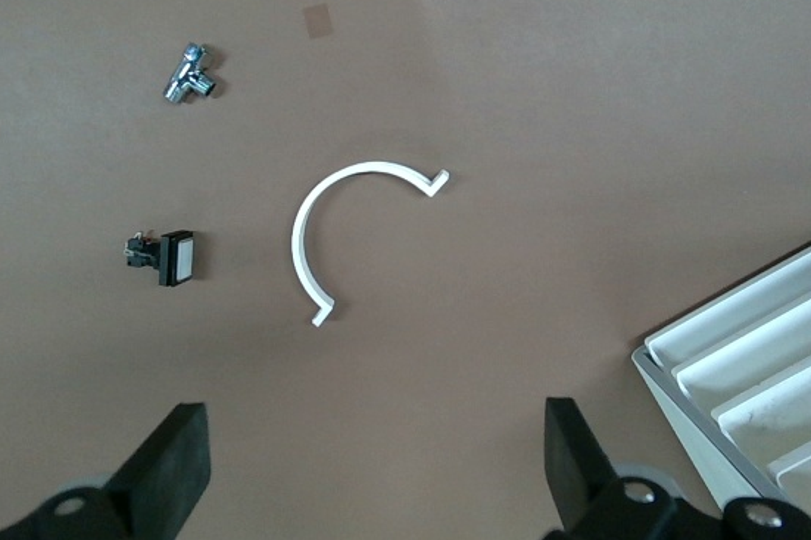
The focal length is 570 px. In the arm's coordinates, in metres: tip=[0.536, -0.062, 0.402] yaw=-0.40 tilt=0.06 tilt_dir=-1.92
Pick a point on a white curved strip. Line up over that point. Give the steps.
White curved strip: at (379, 167)
Where the gripper would land: (403, 200)
Error right in the image ≈ -0.023 m
Error up in the image ≈ 0.034 m
Image right, in the arm's axes = (cos(yaw), sin(yaw)) = (cos(-0.40), sin(-0.40)) = (0.921, -0.389)
Image up, in the arm's axes = (-sin(yaw), cos(yaw)) = (0.389, 0.921)
Move = error right · image right + error up · image up = -0.023 · (0.921, -0.389) + 0.034 · (0.389, 0.921) = (-0.008, 0.040) m
New position = tip + move = (0.536, -0.062) + (-0.008, 0.040) = (0.528, -0.022) m
Length of the move = √((-0.008)² + 0.040²) = 0.041 m
Lined up already (within 0.02 m)? 0.041 ≥ 0.02, so no
